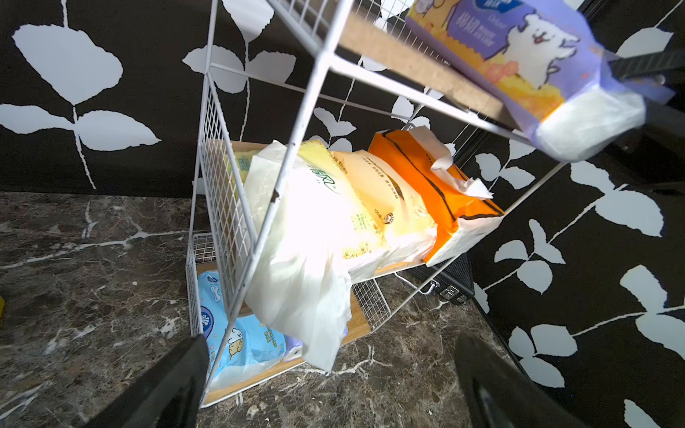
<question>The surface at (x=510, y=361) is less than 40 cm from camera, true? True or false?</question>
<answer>False.</answer>
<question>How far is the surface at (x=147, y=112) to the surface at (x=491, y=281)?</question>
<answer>About 91.8 cm apart.</answer>
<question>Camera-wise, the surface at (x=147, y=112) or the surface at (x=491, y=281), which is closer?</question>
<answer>It's the surface at (x=147, y=112).</answer>
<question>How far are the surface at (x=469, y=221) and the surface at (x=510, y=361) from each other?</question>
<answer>Straight line: 56.8 cm.</answer>
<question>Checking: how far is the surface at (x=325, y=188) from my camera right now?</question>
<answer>Maybe 17.7 cm.</answer>
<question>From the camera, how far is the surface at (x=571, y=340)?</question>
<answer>Looks like 61.0 cm.</answer>
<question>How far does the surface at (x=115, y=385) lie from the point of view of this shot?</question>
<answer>I'd estimate 29.0 cm.</answer>
